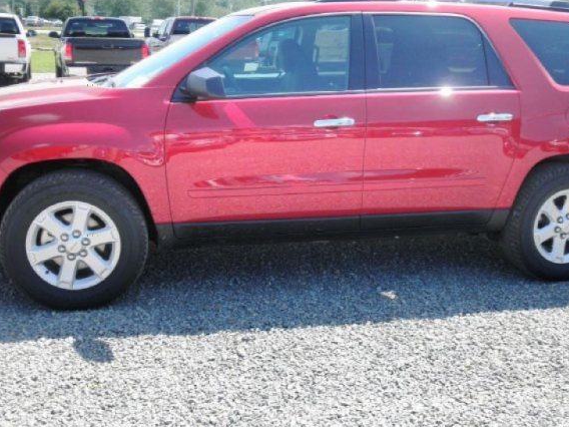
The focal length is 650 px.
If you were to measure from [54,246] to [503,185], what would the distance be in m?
2.85

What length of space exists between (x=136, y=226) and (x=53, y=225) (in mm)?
469

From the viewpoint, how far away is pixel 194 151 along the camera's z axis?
382 cm

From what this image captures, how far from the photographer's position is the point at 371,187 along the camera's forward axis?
4.10m

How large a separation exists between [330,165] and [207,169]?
0.75 m

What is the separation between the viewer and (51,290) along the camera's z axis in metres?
3.80

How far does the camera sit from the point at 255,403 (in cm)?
291

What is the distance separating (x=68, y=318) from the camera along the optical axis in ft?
12.4

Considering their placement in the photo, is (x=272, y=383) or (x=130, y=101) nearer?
(x=272, y=383)

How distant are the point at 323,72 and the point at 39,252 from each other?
200cm

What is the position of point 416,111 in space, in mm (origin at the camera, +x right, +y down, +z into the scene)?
(828, -640, 4061)

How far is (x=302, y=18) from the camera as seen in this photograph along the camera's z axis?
4.05m

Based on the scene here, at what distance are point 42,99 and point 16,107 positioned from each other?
18 centimetres

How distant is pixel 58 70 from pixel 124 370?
13214 millimetres

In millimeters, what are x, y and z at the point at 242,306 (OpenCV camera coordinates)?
(-251, 558, 3960)

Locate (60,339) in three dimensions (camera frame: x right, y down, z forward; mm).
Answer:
(-1189, 666, 3494)

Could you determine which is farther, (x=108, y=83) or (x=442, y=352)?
(x=108, y=83)

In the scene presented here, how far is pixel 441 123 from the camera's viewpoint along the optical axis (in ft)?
13.4

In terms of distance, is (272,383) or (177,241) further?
(177,241)

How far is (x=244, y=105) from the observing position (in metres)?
3.86

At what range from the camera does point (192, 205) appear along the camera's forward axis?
3.93 m
